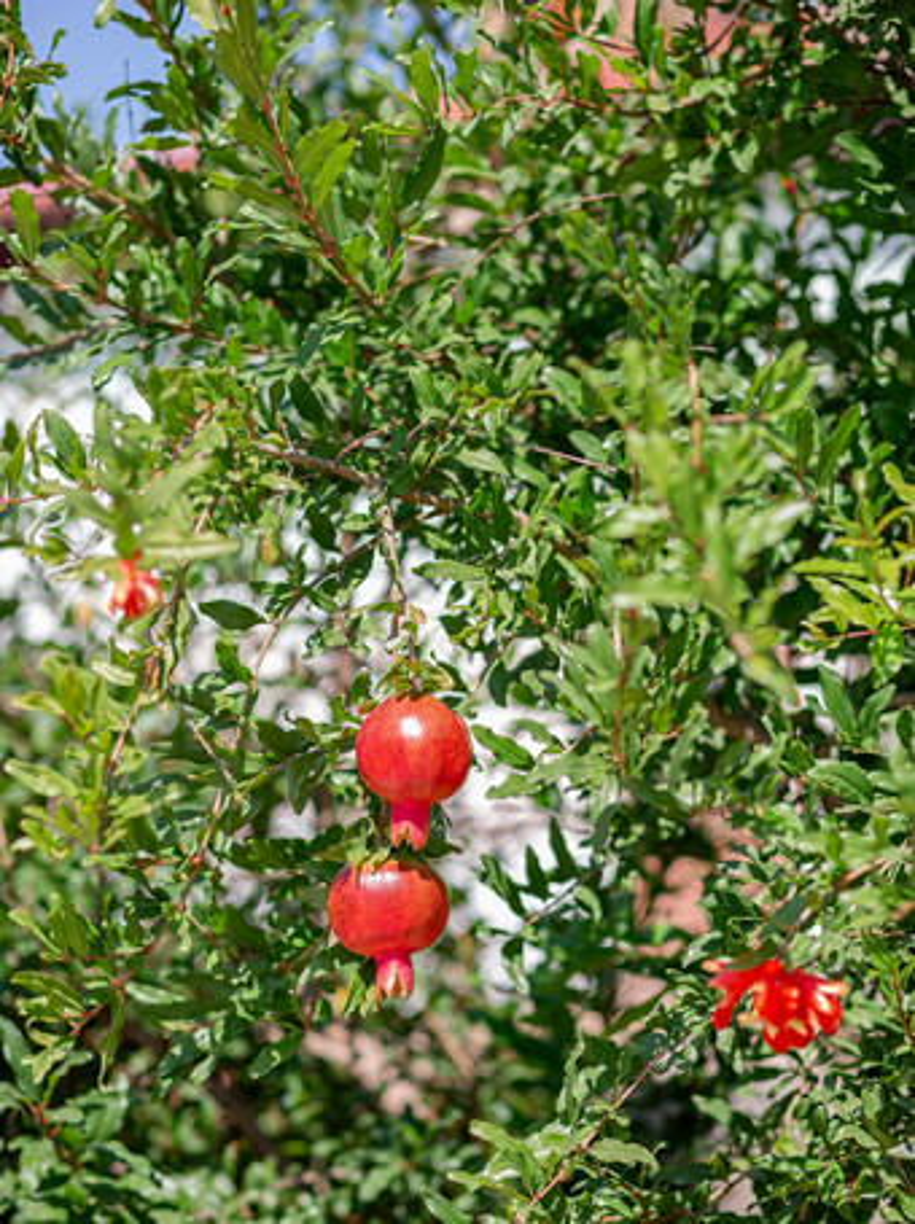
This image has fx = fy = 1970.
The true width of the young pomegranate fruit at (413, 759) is 62 millimetres.
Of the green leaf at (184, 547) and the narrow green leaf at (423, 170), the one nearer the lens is the green leaf.
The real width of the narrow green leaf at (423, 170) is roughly 16 millimetres.
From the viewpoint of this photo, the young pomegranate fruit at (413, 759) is 1074 millimetres away.
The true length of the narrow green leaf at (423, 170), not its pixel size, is 51 millimetres.
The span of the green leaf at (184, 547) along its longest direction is 45 millimetres.
